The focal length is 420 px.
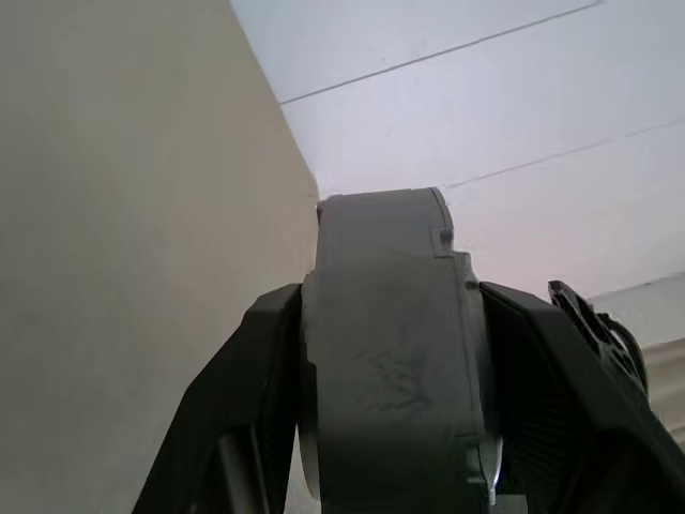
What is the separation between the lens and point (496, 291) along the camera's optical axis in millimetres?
87

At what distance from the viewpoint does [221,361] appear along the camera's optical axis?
0.232 ft

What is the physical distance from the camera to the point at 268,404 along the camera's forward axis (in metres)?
0.064

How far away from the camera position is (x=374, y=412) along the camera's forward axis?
0.223 ft

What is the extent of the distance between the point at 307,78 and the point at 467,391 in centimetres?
56.6

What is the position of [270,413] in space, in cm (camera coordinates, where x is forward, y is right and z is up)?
(6.5, -1.1, -2.4)

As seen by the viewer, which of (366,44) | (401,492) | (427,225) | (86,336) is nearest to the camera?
(401,492)

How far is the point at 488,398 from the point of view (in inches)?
2.86

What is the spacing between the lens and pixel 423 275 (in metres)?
0.083

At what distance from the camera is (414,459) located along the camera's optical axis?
2.58 inches

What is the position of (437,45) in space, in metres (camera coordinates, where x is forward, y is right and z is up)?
(0.555, 0.125, 0.277)

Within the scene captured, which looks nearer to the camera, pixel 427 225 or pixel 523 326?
pixel 523 326

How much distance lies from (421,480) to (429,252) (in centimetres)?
4.3

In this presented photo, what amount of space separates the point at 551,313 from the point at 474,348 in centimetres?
1.6

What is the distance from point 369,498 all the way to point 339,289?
0.036 m

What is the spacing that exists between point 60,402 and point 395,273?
3.80 inches

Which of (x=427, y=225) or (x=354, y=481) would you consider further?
(x=427, y=225)

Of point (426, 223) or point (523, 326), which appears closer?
point (523, 326)

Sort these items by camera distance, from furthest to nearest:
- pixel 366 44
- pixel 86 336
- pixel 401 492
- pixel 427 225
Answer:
pixel 366 44 > pixel 86 336 > pixel 427 225 > pixel 401 492

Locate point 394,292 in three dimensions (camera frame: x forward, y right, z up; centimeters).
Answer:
(8.1, 1.0, -0.7)

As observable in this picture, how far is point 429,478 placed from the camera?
0.065 metres

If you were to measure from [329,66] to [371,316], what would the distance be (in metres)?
0.549

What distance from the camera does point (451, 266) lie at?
0.278 ft
